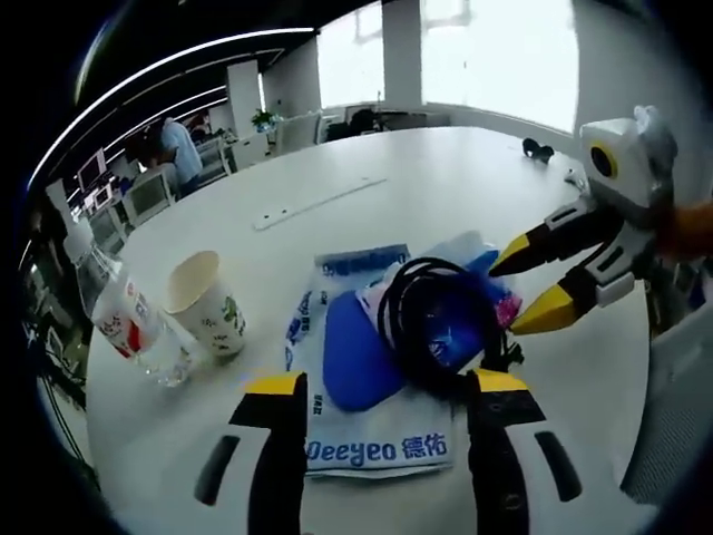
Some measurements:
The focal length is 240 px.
How much extra distance from the camera does the spot at (339, 113) have compared with the spot at (188, 361)?
293.2 centimetres
Who's farther from the camera here, the spot at (221, 407) or the spot at (282, 292)?
The spot at (282, 292)
Which lies at the greater depth: the spot at (347, 287) or the spot at (529, 441)?
The spot at (347, 287)
depth from camera for the spot at (396, 419)
13.6 centimetres
I need the actual distance from the spot at (339, 113) to the spot at (188, 361), not the on-screen one.
399.4 centimetres
